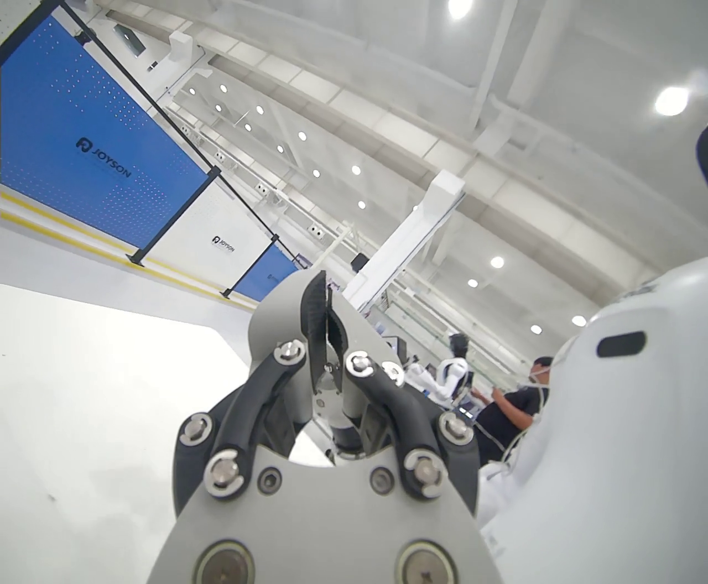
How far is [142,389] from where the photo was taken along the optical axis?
0.428m

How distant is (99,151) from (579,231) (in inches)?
203.40

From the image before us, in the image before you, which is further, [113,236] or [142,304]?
[113,236]

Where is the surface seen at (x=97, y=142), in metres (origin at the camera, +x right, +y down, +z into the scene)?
(-1.547, -0.991, 1.595)

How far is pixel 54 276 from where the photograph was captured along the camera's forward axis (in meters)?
1.326

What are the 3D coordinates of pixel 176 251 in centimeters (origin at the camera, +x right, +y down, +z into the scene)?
(-161.4, -44.4, 263.8)

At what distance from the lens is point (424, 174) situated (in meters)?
4.633

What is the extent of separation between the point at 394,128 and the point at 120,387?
195.07 inches

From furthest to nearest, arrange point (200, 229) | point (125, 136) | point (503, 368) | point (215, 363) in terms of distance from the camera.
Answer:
point (503, 368) → point (200, 229) → point (125, 136) → point (215, 363)

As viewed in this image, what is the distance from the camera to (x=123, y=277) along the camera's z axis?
1925mm

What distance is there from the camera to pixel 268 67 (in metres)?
4.970

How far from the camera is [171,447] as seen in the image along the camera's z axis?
379mm

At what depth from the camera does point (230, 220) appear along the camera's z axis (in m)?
2.917

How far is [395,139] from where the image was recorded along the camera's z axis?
4191mm

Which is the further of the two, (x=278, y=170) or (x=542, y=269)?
(x=278, y=170)

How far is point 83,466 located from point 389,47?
5013 mm

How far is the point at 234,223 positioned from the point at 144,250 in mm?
954

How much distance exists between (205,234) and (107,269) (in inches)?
42.46

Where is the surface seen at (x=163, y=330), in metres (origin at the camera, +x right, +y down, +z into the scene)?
(-0.411, 0.084, 0.621)

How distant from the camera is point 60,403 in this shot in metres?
0.299

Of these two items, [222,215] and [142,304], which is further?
[222,215]

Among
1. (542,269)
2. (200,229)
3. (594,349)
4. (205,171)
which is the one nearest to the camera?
(594,349)

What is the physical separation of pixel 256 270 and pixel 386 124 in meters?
3.196
